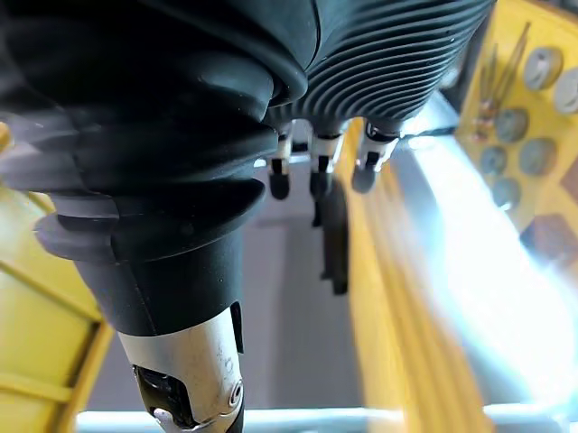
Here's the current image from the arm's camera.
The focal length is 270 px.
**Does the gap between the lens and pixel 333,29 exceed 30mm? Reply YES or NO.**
YES

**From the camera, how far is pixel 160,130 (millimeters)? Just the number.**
49

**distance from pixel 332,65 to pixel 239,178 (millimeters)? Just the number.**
43

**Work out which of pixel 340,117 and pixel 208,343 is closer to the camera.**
pixel 208,343

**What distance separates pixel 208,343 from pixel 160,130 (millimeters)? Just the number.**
62

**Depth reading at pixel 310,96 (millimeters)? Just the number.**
91

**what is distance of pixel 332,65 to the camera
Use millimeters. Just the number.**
78

